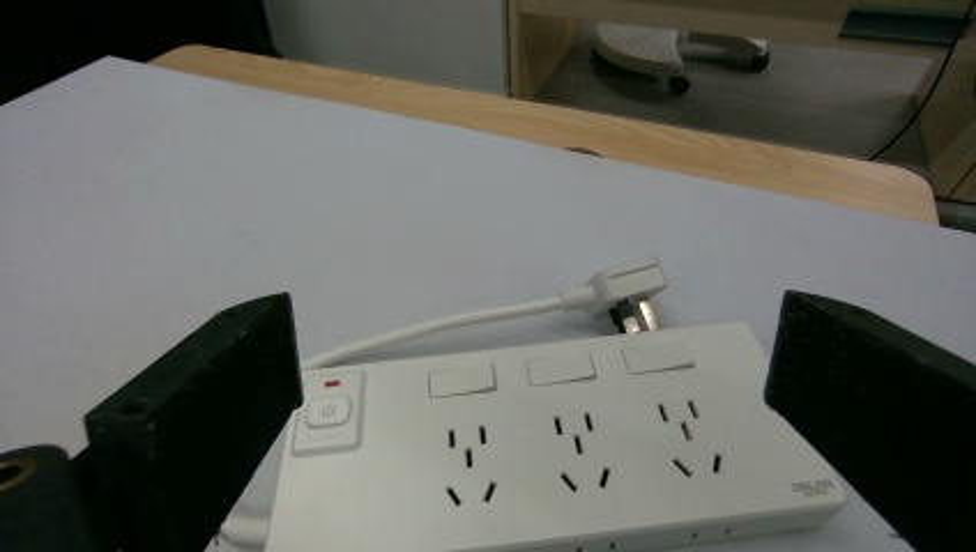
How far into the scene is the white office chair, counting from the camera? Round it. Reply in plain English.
In camera coordinates, the white office chair has a depth of 165 cm.
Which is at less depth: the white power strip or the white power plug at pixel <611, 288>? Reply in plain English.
For the white power strip versus the white power plug at pixel <611, 288>, closer to the camera is the white power strip.
